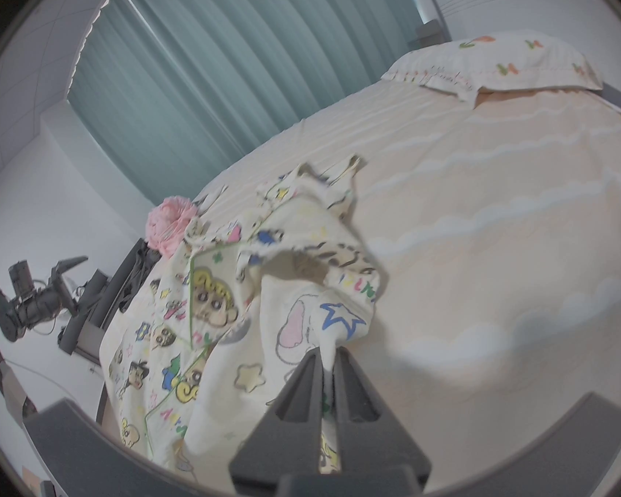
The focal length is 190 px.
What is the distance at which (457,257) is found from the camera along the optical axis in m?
0.093

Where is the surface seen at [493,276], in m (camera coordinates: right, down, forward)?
(0.096, 0.015, 0.074)

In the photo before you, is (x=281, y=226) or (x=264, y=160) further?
(x=264, y=160)

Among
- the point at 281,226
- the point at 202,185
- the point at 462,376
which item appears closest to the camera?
the point at 462,376

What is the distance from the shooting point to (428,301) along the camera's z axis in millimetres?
88

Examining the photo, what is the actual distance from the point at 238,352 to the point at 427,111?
403 mm

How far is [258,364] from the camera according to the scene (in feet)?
0.370

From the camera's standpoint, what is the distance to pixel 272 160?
1.795 ft

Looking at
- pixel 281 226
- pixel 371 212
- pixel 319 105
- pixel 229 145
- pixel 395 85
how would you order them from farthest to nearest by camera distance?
pixel 229 145
pixel 319 105
pixel 395 85
pixel 371 212
pixel 281 226

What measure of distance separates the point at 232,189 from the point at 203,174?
1.517 meters

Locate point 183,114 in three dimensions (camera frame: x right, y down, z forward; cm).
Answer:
(-111.8, -115.3, 125.8)

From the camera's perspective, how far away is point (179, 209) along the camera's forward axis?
1.967 ft

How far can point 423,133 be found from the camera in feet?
0.654

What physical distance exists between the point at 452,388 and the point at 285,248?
0.119 metres

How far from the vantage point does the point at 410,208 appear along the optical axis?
13.7 cm

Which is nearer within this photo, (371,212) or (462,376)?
(462,376)

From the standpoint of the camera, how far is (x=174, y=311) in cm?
23.8

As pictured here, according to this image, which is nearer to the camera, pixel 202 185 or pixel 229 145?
pixel 229 145

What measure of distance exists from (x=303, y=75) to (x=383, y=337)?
1530mm

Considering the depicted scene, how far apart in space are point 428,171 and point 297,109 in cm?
142.4

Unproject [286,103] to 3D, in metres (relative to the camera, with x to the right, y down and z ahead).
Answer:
(-0.189, -1.051, 1.171)

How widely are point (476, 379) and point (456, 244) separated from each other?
7.7cm

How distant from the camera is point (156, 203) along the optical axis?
210.9 cm
